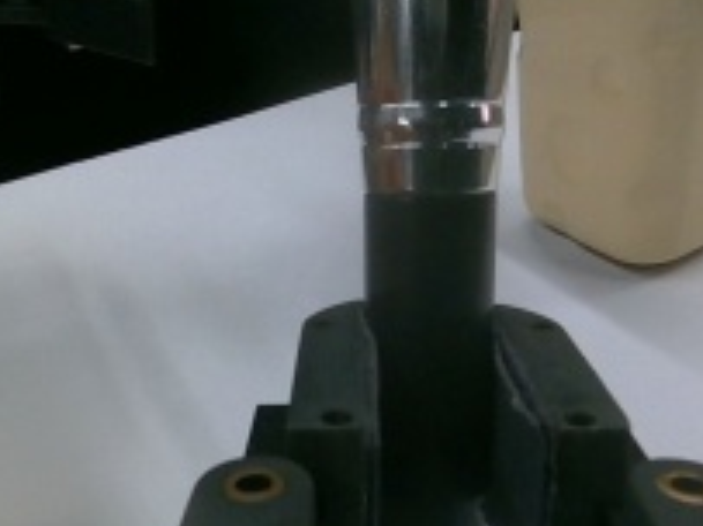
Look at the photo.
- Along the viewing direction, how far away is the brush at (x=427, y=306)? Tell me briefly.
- The brush at (x=427, y=306) sits about 7.9 centimetres away.
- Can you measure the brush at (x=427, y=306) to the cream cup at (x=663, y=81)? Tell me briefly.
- Best guess: 20.3 centimetres.
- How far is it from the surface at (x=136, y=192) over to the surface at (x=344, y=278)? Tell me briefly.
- Roughly 17.3 centimetres in a straight line.
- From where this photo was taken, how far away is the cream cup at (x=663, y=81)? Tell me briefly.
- 24.7 centimetres, roughly.
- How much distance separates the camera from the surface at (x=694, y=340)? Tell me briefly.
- The surface at (x=694, y=340) sits about 25.4 centimetres away.
